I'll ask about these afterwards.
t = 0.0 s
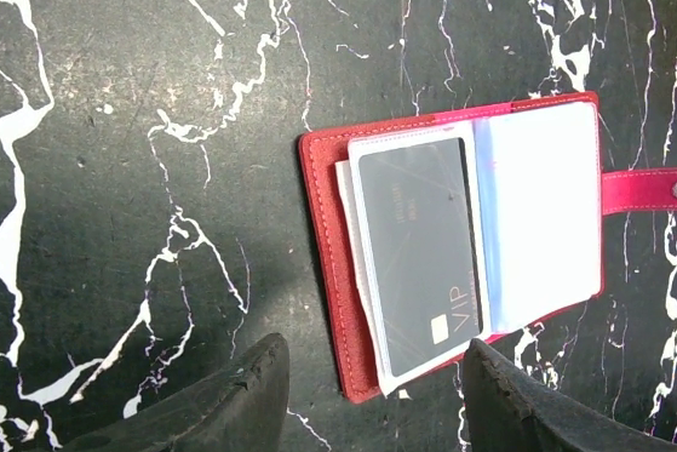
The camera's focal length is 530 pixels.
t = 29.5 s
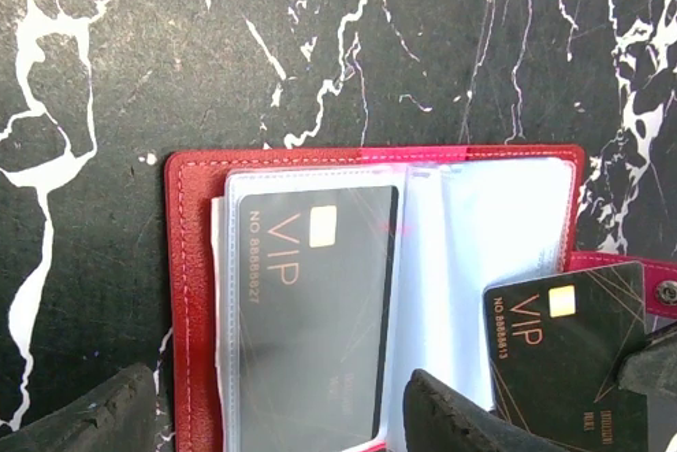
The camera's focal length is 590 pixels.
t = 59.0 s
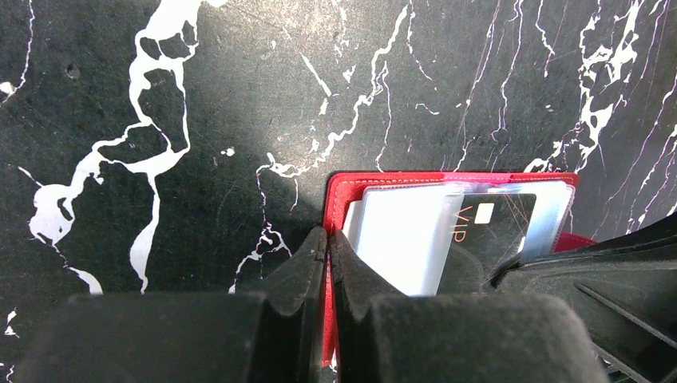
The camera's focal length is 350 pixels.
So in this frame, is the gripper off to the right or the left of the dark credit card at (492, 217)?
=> left
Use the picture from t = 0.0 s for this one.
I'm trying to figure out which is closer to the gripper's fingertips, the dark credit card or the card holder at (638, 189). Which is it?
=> dark credit card
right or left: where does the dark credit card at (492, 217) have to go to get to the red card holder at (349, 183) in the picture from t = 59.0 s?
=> left
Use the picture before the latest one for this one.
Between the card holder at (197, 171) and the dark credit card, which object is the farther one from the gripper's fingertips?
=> dark credit card
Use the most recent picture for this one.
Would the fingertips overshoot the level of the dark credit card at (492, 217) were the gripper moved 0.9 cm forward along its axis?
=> Nope.
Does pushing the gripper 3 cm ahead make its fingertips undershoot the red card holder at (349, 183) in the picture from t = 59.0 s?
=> Nope.
